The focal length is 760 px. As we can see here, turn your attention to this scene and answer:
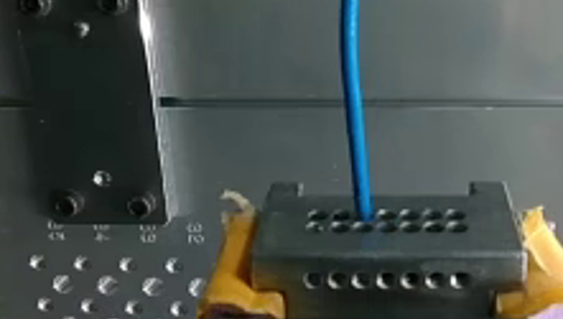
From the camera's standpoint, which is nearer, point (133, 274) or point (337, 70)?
point (337, 70)

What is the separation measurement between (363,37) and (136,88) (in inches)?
3.52

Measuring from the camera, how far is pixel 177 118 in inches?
12.03

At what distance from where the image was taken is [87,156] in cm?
31.6

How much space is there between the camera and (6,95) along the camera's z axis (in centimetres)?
32.0

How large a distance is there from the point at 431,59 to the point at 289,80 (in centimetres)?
5.4

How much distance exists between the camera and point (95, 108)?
1.011 feet

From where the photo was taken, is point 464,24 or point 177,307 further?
point 177,307

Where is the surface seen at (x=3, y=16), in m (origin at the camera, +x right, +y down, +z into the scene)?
(-0.105, -0.055, 0.308)

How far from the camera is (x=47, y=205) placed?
330mm

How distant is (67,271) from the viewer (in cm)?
34.1

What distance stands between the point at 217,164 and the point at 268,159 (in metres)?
0.021

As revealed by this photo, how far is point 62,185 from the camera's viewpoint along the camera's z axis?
0.323 meters

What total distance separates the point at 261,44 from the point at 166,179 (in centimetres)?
6.8

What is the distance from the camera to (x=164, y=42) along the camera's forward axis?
0.296 metres

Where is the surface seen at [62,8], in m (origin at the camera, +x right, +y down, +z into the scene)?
(-0.081, -0.056, 0.296)

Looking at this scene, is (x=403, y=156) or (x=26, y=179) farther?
(x=26, y=179)
